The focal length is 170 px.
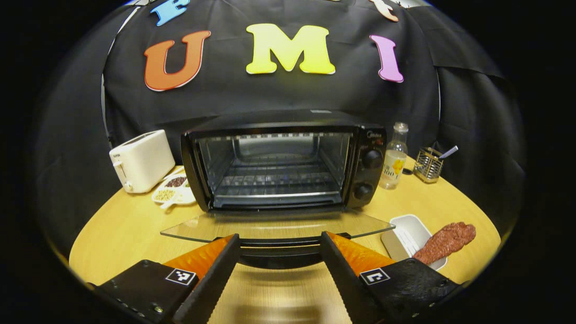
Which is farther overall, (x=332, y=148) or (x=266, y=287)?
(x=332, y=148)

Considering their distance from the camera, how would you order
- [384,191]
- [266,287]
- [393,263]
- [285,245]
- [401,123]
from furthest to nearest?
[384,191] > [401,123] > [266,287] > [285,245] > [393,263]

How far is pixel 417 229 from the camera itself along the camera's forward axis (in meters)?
0.207

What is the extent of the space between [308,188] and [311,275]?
187 millimetres

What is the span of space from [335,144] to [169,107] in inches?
23.93

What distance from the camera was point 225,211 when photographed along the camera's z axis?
28.5 centimetres

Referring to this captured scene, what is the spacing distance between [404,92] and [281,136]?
2.502 feet

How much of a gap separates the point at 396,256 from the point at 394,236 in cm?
3.7

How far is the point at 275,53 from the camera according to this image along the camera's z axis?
502 mm

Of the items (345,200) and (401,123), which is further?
(401,123)

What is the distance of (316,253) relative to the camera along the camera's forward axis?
0.426 ft

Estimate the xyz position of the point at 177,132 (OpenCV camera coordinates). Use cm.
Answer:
(-42.0, -13.1, 53.3)

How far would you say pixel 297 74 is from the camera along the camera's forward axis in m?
0.541

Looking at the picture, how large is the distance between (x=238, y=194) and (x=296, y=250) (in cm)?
20.5

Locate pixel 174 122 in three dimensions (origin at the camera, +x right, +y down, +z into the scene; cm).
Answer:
(-42.8, -17.4, 51.8)

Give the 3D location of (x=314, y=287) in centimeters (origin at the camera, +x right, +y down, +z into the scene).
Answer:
(3.8, 19.2, 16.4)

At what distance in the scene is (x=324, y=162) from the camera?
406 mm

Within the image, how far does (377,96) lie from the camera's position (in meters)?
0.601

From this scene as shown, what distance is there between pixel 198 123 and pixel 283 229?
1.685 feet

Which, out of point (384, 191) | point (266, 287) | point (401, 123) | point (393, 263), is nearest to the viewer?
point (393, 263)

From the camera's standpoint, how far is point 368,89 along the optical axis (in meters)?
0.586

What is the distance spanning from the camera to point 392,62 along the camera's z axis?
0.522 meters

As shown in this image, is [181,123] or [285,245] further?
[181,123]
